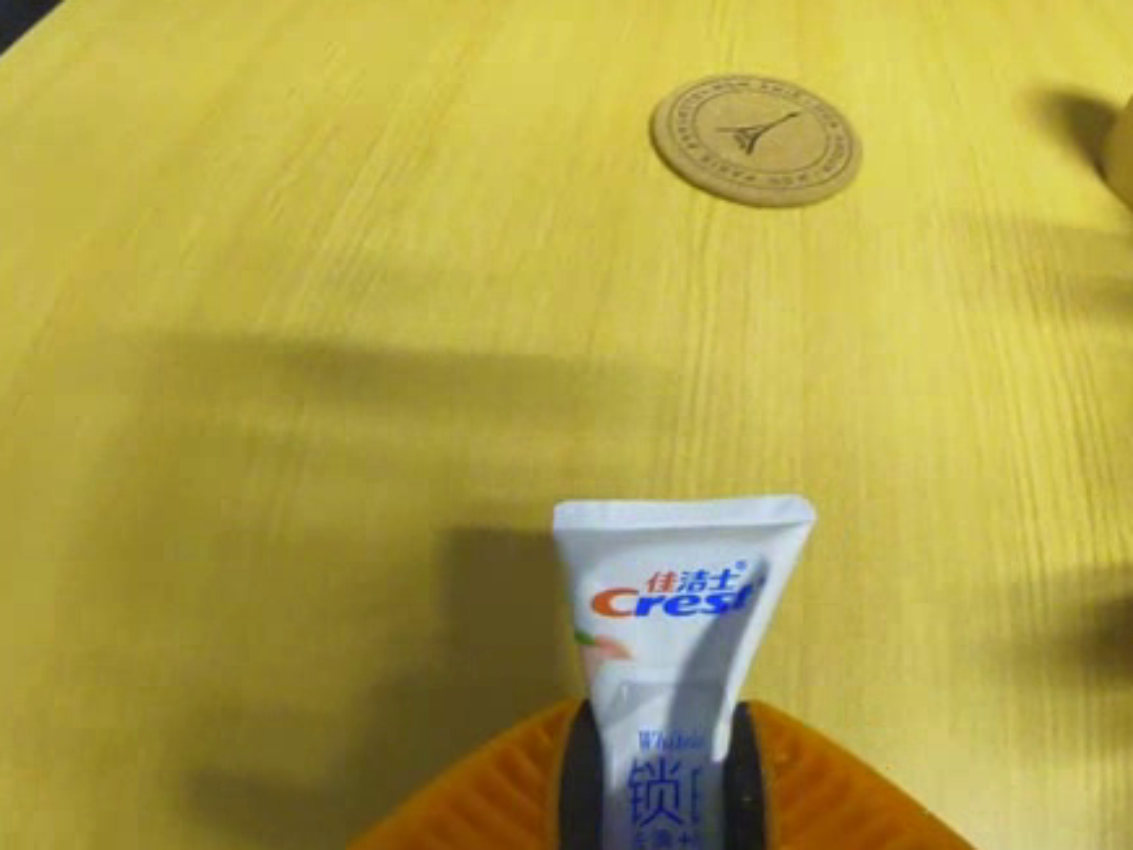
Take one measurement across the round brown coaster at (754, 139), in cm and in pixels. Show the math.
True size ≈ 8.8 cm
Edge pixels: (650, 121), (857, 159)
Size in the image = √((857 - 650)² + (159 - 121)²) = 210 px
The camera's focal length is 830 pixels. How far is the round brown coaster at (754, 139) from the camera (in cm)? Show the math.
Depth = focal length × true size / size in the image = 830 × 8.8 / 210 = 34.8 cm
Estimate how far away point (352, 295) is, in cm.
25.8
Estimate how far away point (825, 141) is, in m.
0.339
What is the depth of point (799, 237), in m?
0.301
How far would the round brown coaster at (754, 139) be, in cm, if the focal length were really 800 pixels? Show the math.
Depth = focal length × true size / size in the image = 800 × 8.8 / 210 = 33.5 cm
